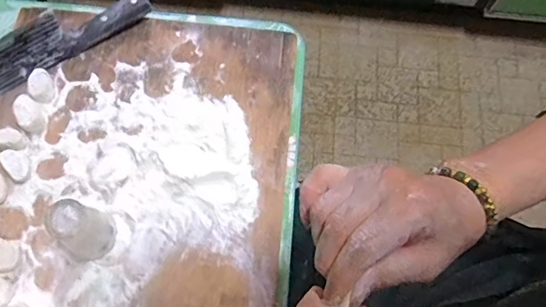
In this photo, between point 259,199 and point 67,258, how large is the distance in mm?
214

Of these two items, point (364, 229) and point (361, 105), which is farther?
point (361, 105)

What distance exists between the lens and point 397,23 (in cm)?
124.0

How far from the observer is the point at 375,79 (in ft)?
3.86

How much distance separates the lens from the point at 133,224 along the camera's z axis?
0.51 meters

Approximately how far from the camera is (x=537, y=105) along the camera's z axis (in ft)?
3.81

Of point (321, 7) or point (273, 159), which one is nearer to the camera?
point (273, 159)

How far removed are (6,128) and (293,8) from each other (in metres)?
0.90

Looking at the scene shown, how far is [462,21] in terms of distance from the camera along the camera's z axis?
1227mm

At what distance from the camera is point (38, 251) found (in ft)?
1.61

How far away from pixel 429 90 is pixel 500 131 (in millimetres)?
187

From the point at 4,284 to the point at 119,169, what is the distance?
16.4 cm

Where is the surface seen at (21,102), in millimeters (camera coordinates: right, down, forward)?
(-290, -58, 529)

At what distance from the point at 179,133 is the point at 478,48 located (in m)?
0.96

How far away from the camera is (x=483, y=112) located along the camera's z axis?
116.1 cm

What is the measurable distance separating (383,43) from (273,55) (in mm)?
699

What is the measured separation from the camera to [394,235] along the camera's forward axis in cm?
25.8

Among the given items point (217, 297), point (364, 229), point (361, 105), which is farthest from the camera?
point (361, 105)

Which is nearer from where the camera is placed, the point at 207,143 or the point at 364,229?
the point at 364,229

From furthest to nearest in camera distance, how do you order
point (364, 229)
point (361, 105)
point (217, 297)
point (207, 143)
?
point (361, 105) > point (207, 143) > point (217, 297) > point (364, 229)

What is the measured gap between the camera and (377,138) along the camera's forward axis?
1127mm

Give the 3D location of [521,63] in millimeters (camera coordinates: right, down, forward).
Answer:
(614, -223, 1205)

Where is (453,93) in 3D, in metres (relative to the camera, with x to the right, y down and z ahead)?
(0.441, -0.148, 1.179)
